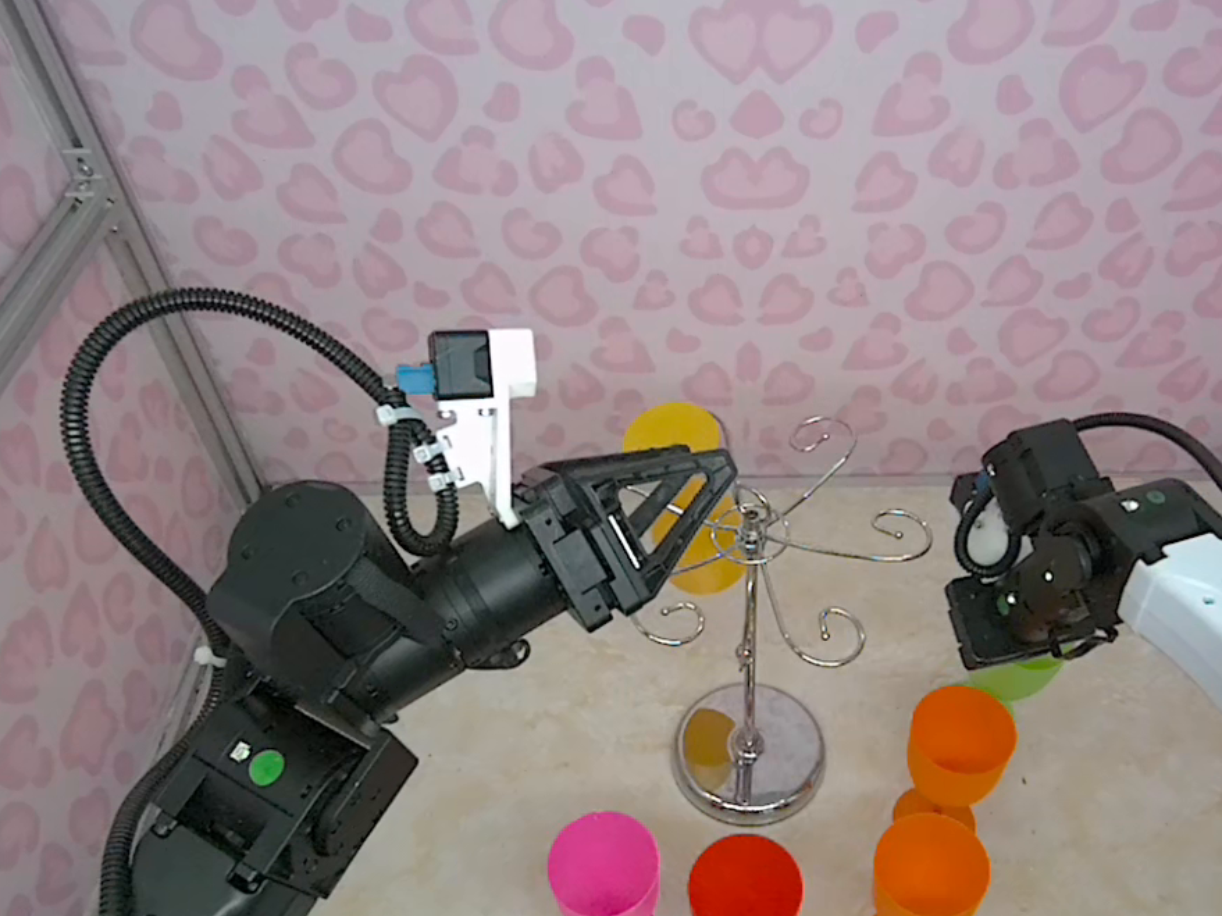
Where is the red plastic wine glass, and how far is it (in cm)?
(745, 893), 76.1 cm
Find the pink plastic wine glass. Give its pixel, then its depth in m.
(606, 873), 0.793 m
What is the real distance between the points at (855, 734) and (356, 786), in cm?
65.5
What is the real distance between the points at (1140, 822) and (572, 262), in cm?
76.3
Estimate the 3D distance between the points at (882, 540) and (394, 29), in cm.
59.7
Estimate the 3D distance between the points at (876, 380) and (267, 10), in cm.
68.0
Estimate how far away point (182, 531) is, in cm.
112.5
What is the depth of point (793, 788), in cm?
96.7
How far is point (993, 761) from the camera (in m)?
0.823
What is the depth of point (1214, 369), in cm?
115.2
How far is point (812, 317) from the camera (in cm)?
109.4
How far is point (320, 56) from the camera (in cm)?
89.1
